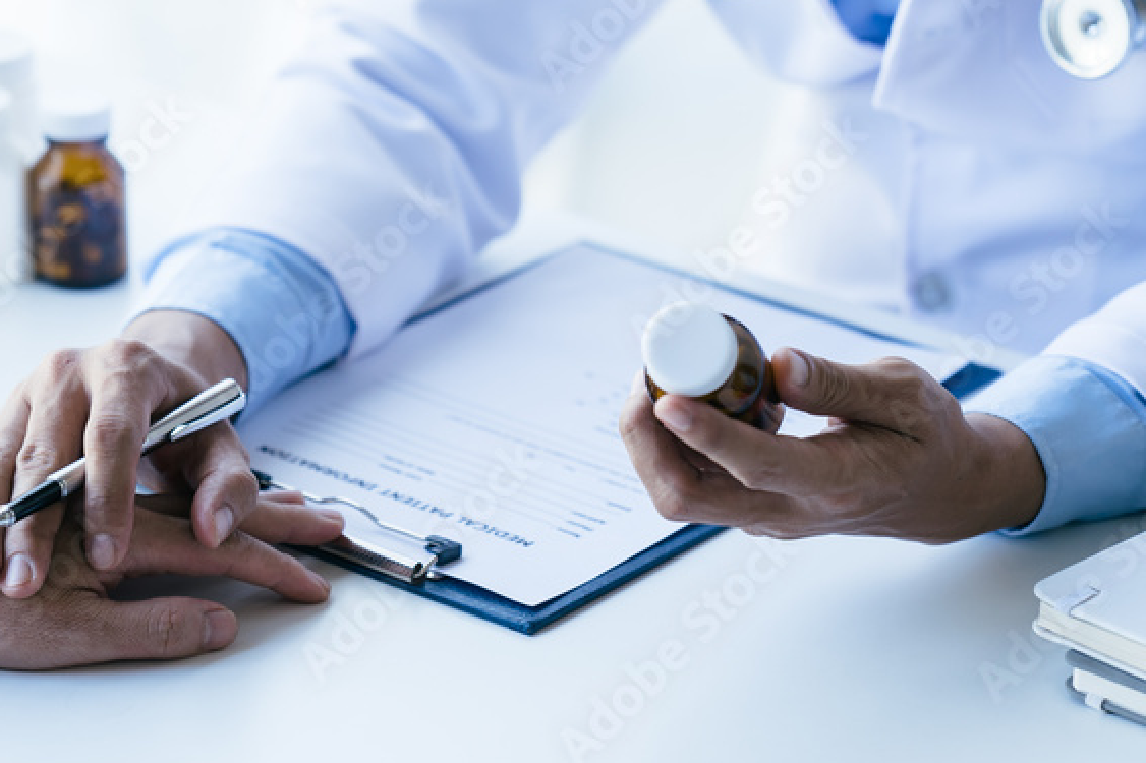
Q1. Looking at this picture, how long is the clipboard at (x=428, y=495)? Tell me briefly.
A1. Roughly 311 mm.

